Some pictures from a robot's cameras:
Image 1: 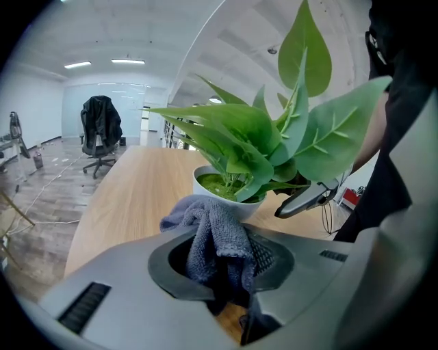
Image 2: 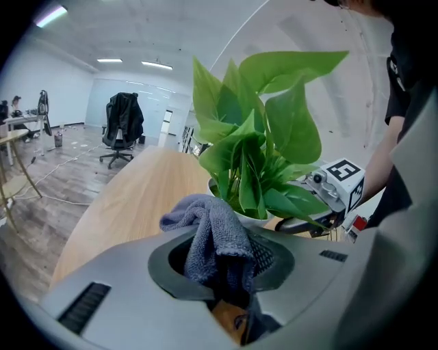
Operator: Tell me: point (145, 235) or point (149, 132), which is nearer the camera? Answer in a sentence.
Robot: Point (145, 235) is the nearer one.
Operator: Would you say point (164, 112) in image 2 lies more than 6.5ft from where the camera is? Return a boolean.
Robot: true
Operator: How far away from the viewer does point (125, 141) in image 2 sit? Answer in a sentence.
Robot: It's 4.1ft away.
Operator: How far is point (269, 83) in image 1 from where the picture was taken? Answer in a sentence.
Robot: The camera is 10.7ft from point (269, 83) in image 1.
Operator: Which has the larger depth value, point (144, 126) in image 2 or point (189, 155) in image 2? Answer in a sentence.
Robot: The more distant is point (144, 126) in image 2.
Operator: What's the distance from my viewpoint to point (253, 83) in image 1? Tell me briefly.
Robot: Maybe 11.7ft.
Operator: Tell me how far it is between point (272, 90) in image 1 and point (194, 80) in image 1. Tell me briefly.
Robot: ~12.3ft
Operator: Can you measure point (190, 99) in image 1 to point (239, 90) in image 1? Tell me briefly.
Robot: 9.7ft or so.
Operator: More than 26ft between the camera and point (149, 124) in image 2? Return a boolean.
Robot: false
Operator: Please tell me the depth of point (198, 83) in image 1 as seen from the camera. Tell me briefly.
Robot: Close to 13.6ft.
